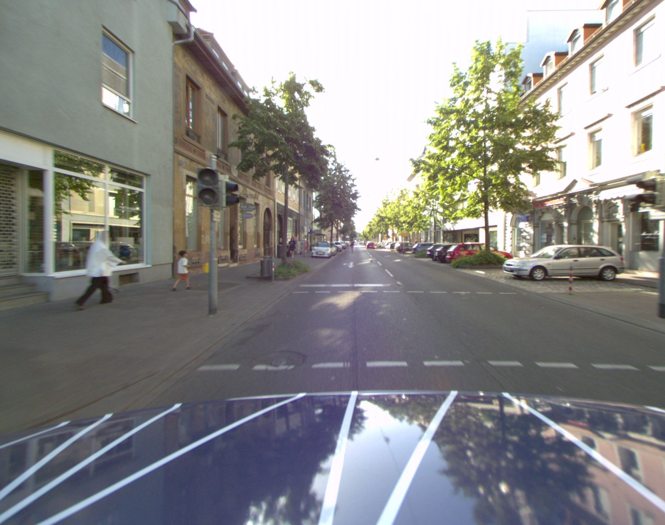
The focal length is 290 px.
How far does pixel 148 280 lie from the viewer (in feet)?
30.9

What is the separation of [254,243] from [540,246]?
772 inches

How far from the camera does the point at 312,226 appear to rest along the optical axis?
42757mm

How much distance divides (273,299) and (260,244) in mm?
11963

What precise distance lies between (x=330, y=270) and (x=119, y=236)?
32.9ft

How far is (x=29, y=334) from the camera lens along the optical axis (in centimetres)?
520

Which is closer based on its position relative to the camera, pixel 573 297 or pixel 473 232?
pixel 573 297

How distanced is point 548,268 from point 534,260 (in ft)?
2.94

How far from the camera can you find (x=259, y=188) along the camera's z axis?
1951 cm

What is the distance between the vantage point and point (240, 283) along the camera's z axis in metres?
10.9

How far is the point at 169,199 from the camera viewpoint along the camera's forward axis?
10166mm

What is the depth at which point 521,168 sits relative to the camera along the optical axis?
39.2ft

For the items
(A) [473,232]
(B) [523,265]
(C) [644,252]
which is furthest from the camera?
(A) [473,232]

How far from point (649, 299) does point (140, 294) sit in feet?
46.8

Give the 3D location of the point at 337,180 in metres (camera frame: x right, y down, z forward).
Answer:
(0.71, -10.03, 35.28)

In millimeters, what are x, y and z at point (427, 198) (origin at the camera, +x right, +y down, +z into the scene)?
(8895, -6011, 26474)

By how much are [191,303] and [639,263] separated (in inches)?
718

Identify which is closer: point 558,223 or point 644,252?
point 644,252

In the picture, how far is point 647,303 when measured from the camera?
7248 mm

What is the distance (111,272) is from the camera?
6.47 m

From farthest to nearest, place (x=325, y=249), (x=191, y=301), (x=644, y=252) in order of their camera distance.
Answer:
(x=325, y=249) > (x=644, y=252) > (x=191, y=301)

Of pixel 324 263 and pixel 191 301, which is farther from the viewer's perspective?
pixel 324 263

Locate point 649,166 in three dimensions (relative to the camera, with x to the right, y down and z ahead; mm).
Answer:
(13698, -4121, 11393)
